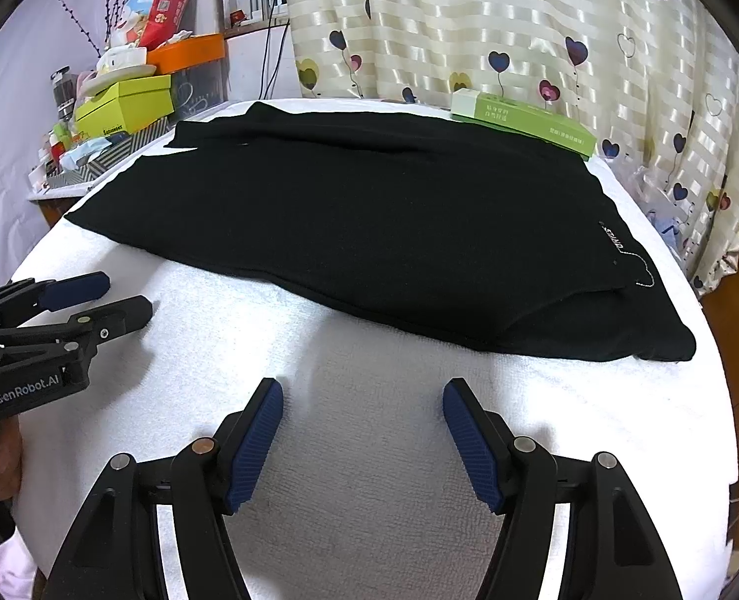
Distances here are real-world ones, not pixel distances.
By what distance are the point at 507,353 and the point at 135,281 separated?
0.738ft

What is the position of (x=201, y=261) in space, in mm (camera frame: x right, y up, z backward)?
(-102, 24, -166)

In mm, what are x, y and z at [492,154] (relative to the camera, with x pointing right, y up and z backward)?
(122, 144, -260)

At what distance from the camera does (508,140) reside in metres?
0.31

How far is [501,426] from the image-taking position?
0.272 ft

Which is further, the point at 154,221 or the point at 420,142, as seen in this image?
the point at 420,142

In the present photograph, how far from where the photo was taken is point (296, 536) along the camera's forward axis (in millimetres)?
80

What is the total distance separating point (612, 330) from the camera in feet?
0.41

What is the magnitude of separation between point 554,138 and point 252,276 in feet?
1.45

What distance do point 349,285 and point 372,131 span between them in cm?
20.8

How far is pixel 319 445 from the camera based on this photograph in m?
0.10

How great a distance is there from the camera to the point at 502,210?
0.20 metres

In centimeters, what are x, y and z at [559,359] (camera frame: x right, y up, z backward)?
(9.5, -2.9, -12.9)

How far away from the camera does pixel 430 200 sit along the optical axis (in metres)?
0.20

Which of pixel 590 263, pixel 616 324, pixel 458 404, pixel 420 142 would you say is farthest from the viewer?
pixel 420 142

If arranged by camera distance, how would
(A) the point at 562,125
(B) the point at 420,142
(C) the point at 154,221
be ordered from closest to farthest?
(C) the point at 154,221, (B) the point at 420,142, (A) the point at 562,125

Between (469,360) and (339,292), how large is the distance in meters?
0.07

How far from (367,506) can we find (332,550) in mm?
21

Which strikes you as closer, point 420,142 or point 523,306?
point 523,306

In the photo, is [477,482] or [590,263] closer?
[477,482]

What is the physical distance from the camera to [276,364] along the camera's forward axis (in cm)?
12.6

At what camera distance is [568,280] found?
14.8cm

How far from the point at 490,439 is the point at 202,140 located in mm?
429
